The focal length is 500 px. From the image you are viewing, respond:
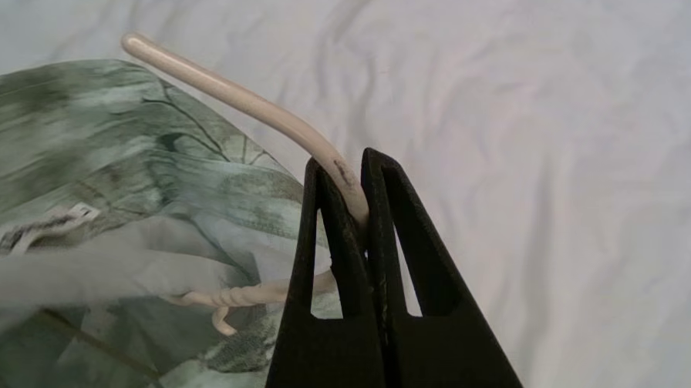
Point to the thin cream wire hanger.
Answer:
(239, 101)

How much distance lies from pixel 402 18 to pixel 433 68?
0.057 metres

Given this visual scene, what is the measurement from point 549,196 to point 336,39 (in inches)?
9.22

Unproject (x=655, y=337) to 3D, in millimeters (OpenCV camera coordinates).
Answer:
(251, 116, 416)

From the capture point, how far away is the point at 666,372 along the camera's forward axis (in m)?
0.410

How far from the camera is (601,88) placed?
1.531 ft

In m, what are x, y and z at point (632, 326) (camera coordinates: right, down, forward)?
(0.232, 0.108, 0.416)

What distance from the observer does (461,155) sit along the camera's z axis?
43.7 centimetres

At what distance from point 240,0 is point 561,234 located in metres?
0.353

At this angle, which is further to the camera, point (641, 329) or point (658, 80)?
point (658, 80)

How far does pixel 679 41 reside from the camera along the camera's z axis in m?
0.485

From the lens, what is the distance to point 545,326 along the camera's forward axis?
0.409 m

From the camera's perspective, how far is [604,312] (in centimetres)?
41.6

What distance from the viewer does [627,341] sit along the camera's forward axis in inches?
16.25

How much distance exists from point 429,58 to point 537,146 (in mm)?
124

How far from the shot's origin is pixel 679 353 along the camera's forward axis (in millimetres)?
415
